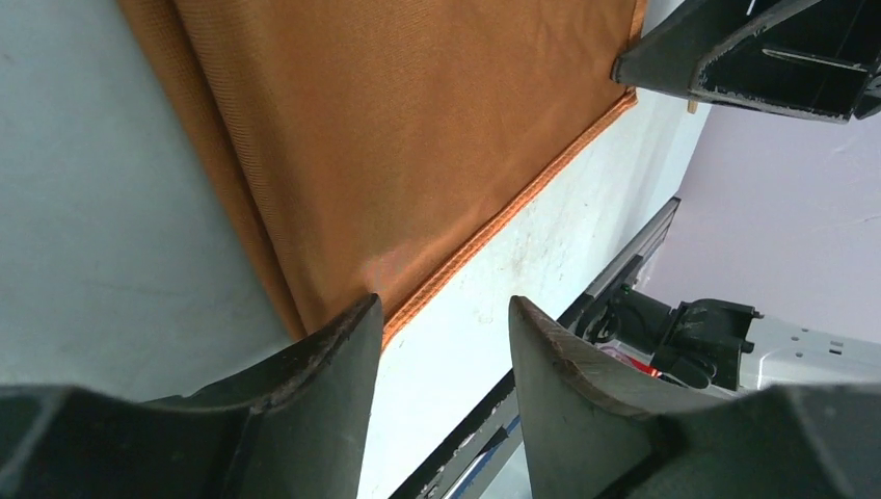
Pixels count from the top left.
(1) What is the remaining forward travel for the fingers to reach the cloth located at x=386, y=116? No need to be exact.
Solution: 24 mm
(2) If the gripper were to line up with the cloth located at x=386, y=116, would it shift left or right?
Solution: Left
